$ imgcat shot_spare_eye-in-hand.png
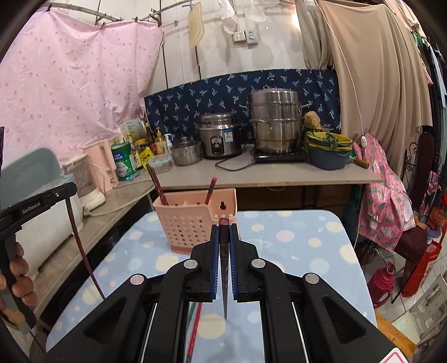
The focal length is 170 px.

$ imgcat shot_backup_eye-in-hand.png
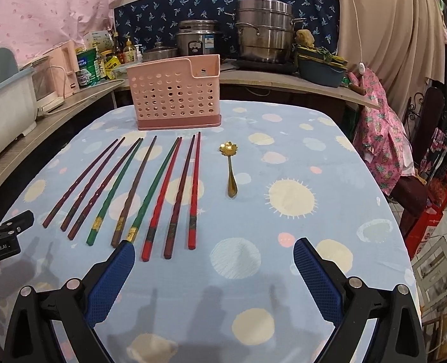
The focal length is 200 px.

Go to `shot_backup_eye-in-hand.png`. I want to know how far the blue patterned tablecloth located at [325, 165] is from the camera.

0.295 m.

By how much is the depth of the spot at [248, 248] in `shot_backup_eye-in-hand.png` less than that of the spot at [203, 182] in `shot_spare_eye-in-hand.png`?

0.539 m.

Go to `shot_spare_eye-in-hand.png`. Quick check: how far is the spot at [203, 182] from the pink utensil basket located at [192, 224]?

0.375 m.

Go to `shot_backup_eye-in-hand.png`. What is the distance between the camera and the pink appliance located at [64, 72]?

0.506 m.

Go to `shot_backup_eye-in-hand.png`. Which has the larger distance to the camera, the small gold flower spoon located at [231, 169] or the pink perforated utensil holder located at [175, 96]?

The pink perforated utensil holder.

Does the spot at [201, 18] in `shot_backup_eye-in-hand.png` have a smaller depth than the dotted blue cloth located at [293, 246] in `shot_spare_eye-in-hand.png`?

No.

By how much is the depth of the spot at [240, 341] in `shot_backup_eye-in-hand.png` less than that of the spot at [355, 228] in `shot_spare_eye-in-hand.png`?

0.627 m.

